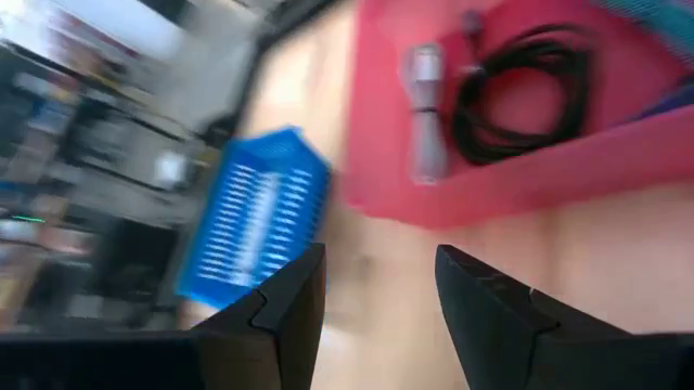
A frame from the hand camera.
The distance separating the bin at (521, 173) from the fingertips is 0.07 m.
